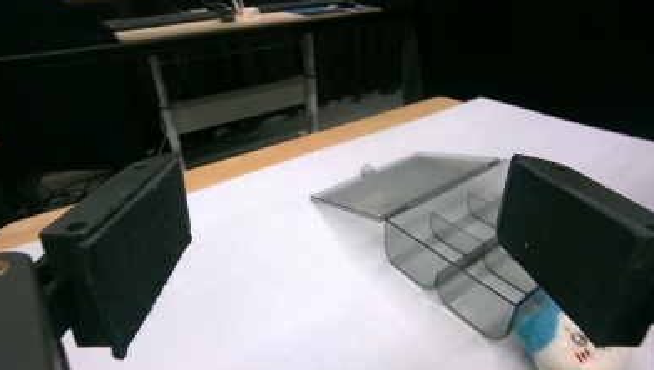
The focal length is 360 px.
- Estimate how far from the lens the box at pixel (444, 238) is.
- 35.4 cm.
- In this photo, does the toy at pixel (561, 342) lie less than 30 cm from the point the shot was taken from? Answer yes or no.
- Yes.
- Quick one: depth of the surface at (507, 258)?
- 30.7 cm.
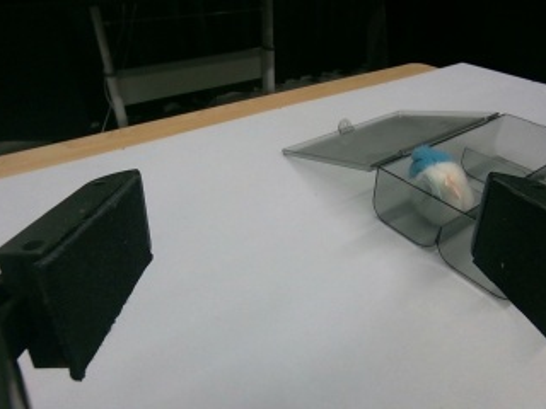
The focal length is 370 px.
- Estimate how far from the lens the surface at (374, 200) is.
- 29.0 cm.
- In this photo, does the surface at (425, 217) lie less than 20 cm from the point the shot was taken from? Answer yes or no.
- No.
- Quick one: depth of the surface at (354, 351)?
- 19.6 cm.
